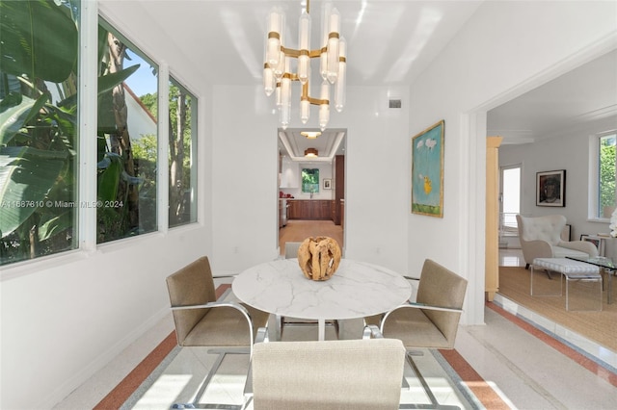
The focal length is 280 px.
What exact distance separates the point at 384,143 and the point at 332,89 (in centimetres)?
118

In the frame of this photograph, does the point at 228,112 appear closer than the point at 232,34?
No

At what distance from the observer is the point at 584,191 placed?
5.41m

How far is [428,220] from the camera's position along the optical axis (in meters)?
3.50

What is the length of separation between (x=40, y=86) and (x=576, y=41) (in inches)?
120

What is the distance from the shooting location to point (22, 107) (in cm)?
147

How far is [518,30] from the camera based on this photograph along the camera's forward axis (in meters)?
1.97

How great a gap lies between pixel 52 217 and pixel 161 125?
1.50m

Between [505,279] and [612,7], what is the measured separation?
366 centimetres

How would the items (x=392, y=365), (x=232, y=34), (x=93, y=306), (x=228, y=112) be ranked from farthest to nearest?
(x=228, y=112) → (x=232, y=34) → (x=93, y=306) → (x=392, y=365)

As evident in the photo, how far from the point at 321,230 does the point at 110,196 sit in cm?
701

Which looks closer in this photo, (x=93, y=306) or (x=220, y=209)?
(x=93, y=306)

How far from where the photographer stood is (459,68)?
9.03ft

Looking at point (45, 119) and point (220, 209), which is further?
point (220, 209)

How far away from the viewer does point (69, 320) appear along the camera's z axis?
1.74m

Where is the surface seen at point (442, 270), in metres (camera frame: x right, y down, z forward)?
(0.88, 0.43, 1.79)

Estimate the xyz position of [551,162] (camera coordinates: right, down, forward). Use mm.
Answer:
(5434, -958, 6145)

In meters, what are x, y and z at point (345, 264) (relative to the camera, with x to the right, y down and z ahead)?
(0.29, 0.46, 2.15)

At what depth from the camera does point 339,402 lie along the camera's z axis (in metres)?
0.78

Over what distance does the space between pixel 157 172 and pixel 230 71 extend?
6.02ft

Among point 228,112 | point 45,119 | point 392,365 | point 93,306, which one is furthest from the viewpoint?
point 228,112

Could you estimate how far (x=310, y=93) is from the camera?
13.9 feet

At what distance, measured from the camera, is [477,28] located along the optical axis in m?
2.45
